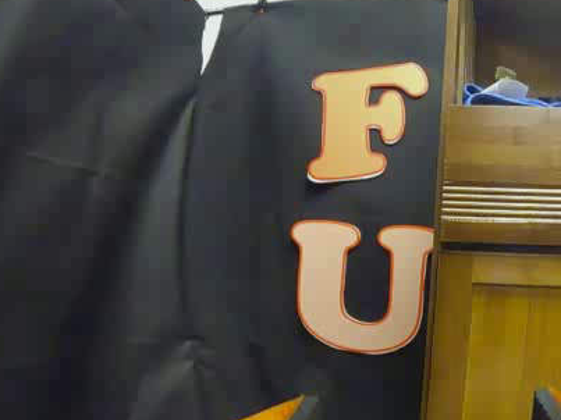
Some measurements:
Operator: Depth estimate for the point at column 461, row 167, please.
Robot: Maybe 39.3 cm.
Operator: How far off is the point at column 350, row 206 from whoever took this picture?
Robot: It's 96.7 cm away.
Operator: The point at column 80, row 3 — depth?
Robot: Approximately 72.0 cm.
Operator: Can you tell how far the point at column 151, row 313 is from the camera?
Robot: Somewhere near 96.8 cm.
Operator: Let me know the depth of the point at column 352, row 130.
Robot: 99.8 cm, roughly.
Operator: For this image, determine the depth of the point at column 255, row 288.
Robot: It's about 106.3 cm away.
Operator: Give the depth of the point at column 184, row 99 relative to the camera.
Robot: 112.8 cm, roughly.
